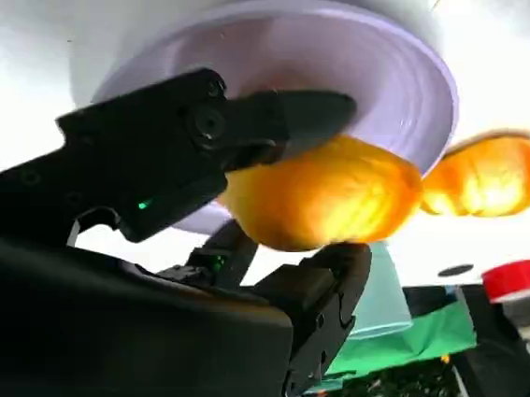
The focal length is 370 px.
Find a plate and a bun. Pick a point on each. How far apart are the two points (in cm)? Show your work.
Plate: at (365, 63), depth: about 17.5 cm
Bun: at (486, 175), depth: about 25.6 cm
Difference across the image: about 10.9 cm
Depth difference = 25.6 - 17.5 = 8.1 cm
Total distance = sqrt(difference across the image^2 + depth difference^2) = sqrt(10.9^2 + 8.1^2) = 13.6 cm
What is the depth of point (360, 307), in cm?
38.0
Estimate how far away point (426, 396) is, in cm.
377.9
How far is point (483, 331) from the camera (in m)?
1.21
